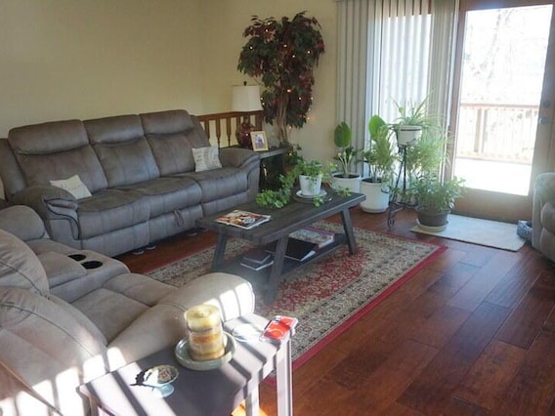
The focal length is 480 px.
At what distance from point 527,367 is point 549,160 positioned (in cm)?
242

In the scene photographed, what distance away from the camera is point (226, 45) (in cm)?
626

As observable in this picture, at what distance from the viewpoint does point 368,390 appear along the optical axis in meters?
2.21

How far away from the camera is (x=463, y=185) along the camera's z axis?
4604mm

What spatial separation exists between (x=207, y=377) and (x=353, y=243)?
243 cm

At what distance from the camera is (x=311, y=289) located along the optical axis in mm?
3186

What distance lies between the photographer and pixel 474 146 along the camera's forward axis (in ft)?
15.6

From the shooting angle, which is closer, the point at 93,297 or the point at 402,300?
the point at 93,297

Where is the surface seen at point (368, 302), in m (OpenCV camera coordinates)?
(0.57, 0.59, 3.01)

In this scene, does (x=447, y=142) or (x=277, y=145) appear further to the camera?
(x=277, y=145)

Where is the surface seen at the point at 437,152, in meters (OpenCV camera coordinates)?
(1.44, -0.50, 4.37)

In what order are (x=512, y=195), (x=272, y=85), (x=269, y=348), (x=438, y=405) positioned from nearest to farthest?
1. (x=269, y=348)
2. (x=438, y=405)
3. (x=512, y=195)
4. (x=272, y=85)

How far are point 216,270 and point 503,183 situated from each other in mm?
2894

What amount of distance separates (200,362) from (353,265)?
2232 mm

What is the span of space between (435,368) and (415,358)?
0.11m

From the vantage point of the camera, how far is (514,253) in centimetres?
372

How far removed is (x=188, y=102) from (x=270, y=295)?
4395mm

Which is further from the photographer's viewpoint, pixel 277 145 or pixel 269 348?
pixel 277 145

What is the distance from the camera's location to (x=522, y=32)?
4.06 metres

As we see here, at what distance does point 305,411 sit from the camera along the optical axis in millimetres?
2076

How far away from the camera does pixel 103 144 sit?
4.23 m

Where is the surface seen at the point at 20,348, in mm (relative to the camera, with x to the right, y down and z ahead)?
(-793, 432, 1480)

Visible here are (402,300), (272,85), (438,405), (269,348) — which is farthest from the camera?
(272,85)
